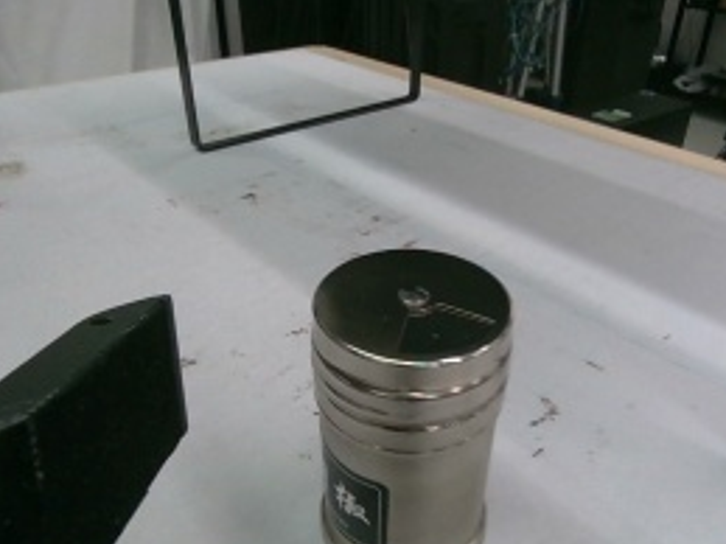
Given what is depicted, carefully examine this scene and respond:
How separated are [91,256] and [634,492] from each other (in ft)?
0.827

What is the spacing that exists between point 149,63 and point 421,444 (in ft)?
6.122

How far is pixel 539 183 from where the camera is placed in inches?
14.52

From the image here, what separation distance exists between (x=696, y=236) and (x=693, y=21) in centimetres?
324.2

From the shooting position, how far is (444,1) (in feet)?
6.223

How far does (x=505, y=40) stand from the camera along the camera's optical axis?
2.145 m

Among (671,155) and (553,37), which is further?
(553,37)

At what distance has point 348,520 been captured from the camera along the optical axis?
13.7 centimetres

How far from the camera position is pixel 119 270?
28.5 cm

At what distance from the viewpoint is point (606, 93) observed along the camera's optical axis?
2.324 meters

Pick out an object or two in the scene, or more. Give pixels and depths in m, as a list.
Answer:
- canister (410,424): 0.113 m

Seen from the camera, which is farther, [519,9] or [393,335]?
[519,9]

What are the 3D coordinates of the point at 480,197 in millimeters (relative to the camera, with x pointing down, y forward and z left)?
(-43, 351, -69)

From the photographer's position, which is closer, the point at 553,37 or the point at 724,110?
the point at 553,37

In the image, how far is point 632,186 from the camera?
0.363 m

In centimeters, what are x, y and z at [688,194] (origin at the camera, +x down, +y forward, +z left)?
(-4.7, 35.5, -19.7)

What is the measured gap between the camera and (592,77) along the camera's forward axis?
91.70 inches

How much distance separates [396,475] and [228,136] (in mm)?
359
